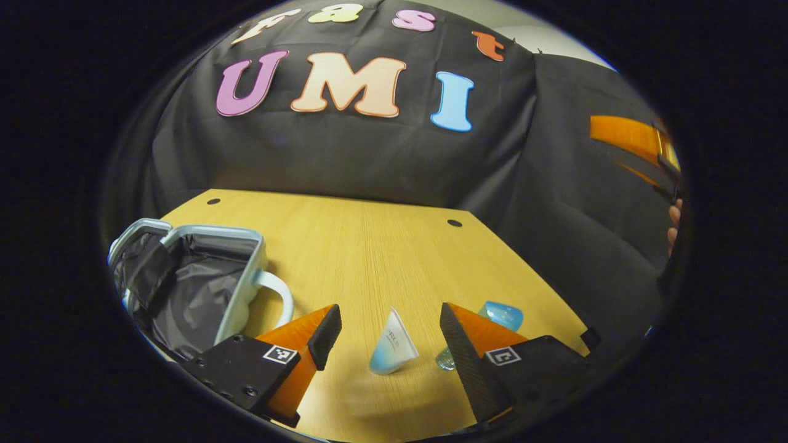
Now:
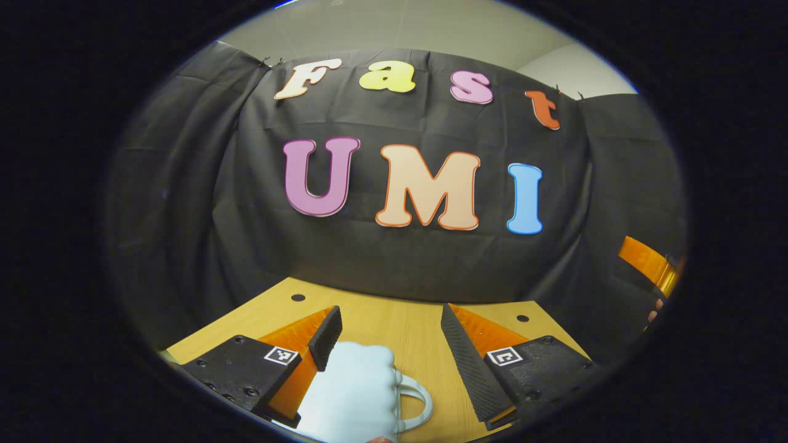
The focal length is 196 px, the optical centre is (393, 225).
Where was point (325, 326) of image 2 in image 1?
on the gripper
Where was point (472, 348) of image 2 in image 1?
on the gripper
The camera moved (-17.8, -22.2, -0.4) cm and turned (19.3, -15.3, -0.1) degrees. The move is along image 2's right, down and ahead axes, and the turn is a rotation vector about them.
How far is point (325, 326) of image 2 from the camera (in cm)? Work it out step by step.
Match in image 1: it moves with the camera, so can't triangulate
Depth by eye ≈ 10.7 cm
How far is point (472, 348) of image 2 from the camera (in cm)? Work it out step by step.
Match in image 1: it moves with the camera, so can't triangulate
Depth by eye ≈ 8.0 cm
